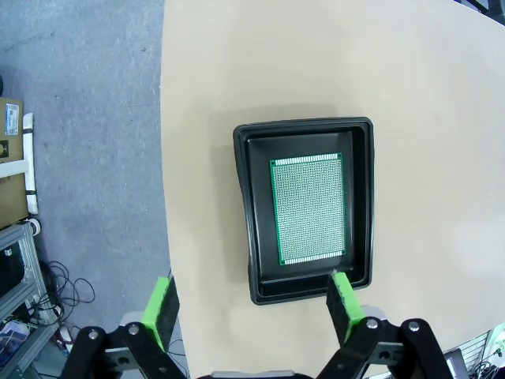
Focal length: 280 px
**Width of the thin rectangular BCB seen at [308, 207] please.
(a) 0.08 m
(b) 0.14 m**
(a) 0.08 m

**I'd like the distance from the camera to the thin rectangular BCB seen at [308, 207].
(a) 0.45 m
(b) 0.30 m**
(b) 0.30 m

